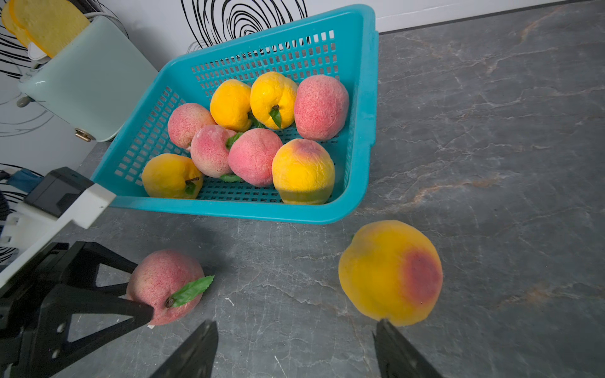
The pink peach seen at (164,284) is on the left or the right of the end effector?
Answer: left
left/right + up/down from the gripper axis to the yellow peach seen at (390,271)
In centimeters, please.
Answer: 6.5 to the right; 2.7 down
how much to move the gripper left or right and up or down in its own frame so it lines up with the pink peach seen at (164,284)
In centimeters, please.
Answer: 13.7 to the left; 9.2 down
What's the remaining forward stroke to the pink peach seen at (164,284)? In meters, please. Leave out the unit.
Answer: 0.089
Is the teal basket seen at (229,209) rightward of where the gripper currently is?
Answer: No.
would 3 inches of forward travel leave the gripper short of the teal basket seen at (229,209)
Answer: Yes.
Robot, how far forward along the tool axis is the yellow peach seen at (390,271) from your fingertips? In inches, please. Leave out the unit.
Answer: 1.9
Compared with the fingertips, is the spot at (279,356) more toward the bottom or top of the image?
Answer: Bottom.
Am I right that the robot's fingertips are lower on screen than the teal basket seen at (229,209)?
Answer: Yes.
